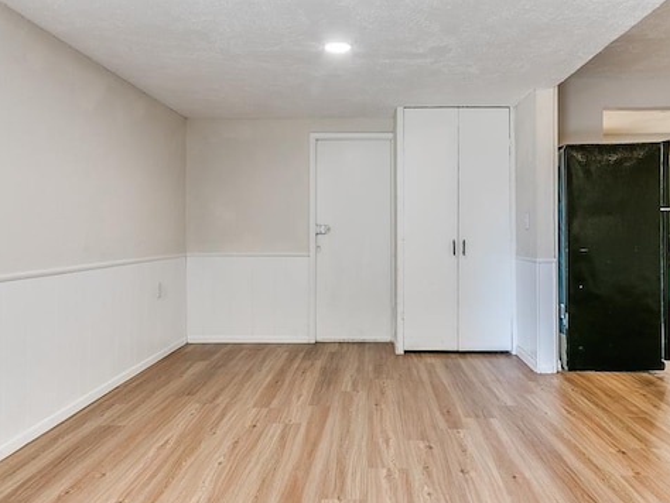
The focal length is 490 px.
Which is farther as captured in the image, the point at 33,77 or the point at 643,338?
the point at 643,338

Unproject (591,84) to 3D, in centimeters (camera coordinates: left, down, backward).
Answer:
(-217, -142, -397)

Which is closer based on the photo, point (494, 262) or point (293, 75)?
point (293, 75)

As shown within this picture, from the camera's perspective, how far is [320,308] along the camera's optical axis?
4.87m

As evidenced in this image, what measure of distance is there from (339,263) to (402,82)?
1962mm

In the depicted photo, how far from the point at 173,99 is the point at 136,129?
0.48 meters

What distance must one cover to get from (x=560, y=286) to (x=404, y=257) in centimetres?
128

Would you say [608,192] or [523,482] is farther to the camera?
[608,192]

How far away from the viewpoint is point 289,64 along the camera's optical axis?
3116 mm

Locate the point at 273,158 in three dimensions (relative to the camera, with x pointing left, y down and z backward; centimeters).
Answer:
(60, -91, -482)

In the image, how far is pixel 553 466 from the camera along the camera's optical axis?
7.33 ft

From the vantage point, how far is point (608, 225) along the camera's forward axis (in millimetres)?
3564

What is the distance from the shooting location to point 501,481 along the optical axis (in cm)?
213

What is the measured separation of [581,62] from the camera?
2981 millimetres

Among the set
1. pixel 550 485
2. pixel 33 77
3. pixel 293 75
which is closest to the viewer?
pixel 550 485

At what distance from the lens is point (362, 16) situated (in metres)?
2.35

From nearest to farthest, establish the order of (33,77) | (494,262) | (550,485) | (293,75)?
(550,485)
(33,77)
(293,75)
(494,262)

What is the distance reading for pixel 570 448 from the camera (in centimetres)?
242

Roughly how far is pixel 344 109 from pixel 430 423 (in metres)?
2.78

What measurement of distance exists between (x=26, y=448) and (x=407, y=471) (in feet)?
6.14

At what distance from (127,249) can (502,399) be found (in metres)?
2.79

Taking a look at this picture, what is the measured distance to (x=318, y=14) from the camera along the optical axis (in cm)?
235

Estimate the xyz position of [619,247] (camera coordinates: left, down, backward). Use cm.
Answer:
(-212, -3, -356)
